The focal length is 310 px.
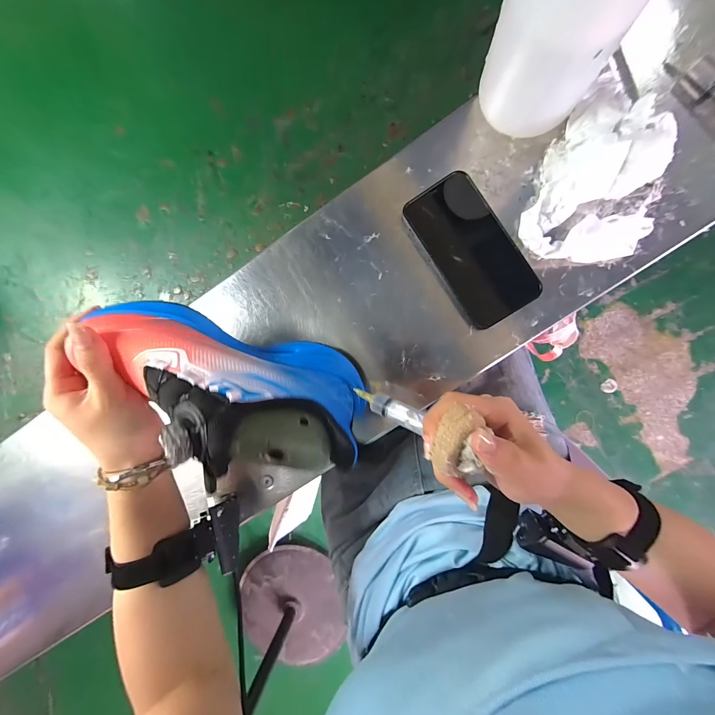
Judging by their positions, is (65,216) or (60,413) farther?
(65,216)

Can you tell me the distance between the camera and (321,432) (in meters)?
0.23

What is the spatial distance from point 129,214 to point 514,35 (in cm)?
44.1

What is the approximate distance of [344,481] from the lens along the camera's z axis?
461mm

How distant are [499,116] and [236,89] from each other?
305 millimetres

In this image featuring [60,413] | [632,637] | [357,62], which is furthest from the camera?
[357,62]

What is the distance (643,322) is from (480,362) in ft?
3.34

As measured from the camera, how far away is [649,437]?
0.96 metres

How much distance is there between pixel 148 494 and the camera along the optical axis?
265 mm

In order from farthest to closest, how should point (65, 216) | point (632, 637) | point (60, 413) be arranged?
point (65, 216), point (60, 413), point (632, 637)

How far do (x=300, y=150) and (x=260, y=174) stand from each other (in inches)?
2.16

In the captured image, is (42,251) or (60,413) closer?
(60,413)

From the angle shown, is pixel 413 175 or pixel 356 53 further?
pixel 356 53

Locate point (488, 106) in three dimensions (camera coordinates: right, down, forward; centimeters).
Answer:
(12.5, -24.0, 29.7)

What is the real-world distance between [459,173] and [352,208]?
11.0 cm

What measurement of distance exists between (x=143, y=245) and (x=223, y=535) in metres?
0.35

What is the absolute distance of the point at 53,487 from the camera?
0.40 meters

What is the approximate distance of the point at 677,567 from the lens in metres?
0.24

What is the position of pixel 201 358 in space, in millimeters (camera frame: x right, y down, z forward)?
(-116, 1, 231)

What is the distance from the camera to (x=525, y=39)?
24.0 cm

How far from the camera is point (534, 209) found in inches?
11.78

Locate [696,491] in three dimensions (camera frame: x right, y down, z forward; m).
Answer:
(1.033, 0.409, 0.948)

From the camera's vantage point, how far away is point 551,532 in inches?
11.14
